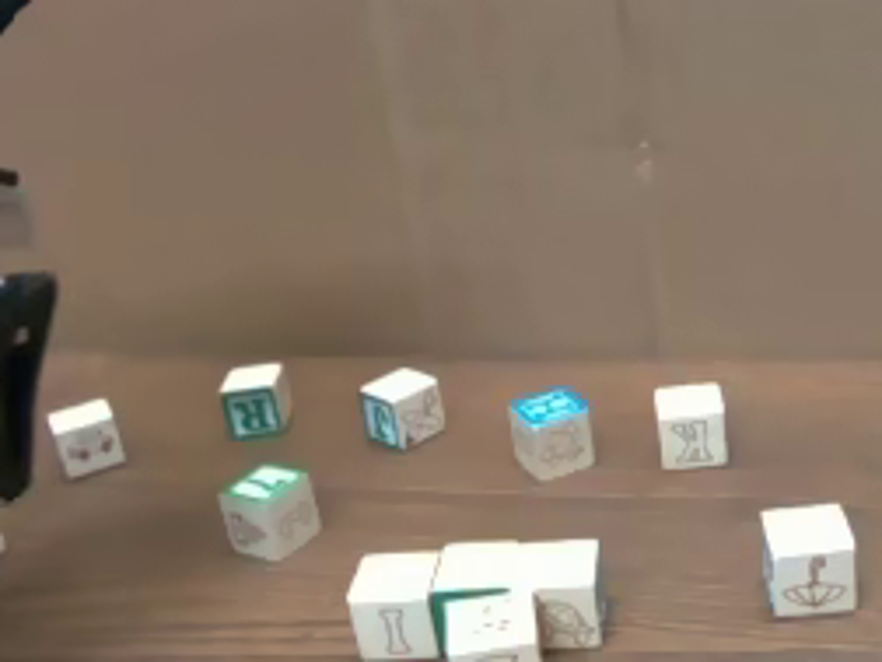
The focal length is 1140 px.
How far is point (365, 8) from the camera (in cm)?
62.7
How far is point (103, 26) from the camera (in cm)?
68.7
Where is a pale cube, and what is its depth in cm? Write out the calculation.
Position in the image: (803, 534)
Edges: (810, 506), (810, 614)
Size in the image = 614 − 506 = 108 px
Real size ≈ 4.0 cm
Depth = focal length × real size ÷ size in the image = 1140 × 4.0 ÷ 108 = 42.2 cm
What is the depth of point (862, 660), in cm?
39.2
